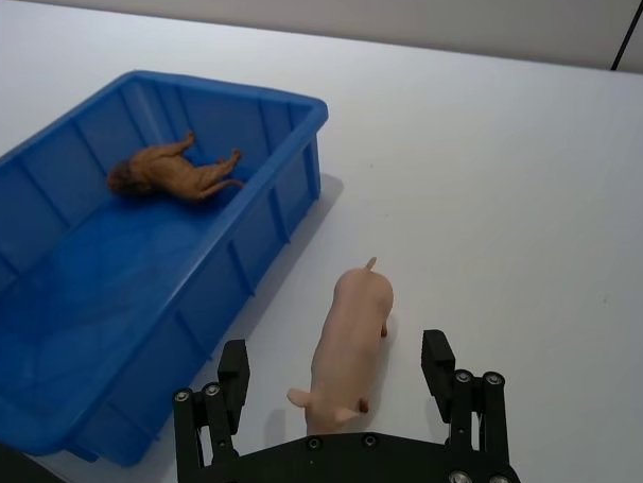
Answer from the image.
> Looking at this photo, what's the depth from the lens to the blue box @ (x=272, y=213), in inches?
I'd say 10.2 inches.
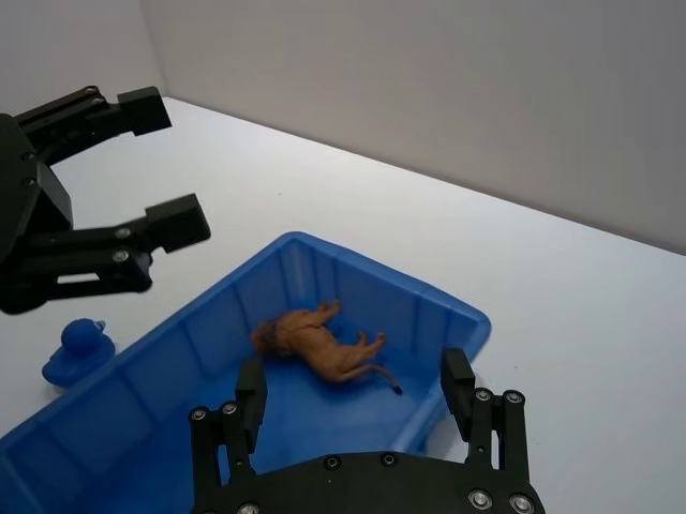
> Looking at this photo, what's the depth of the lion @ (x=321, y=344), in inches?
I'd say 12.3 inches.
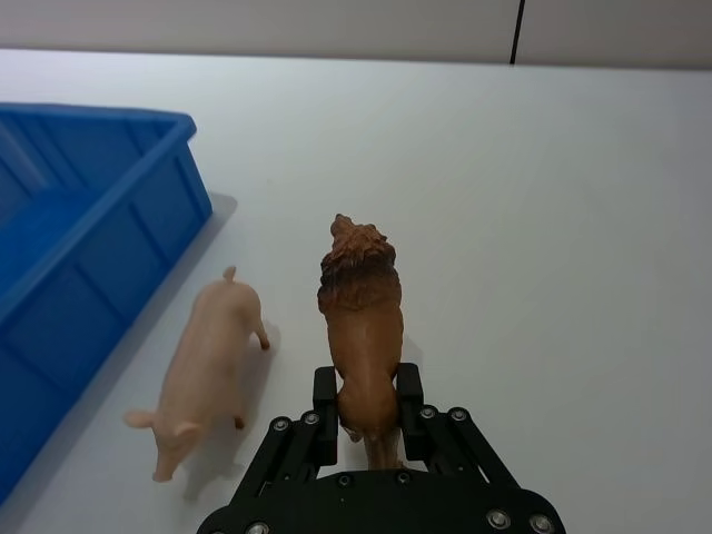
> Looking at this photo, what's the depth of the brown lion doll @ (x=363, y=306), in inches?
I'd say 6.6 inches.
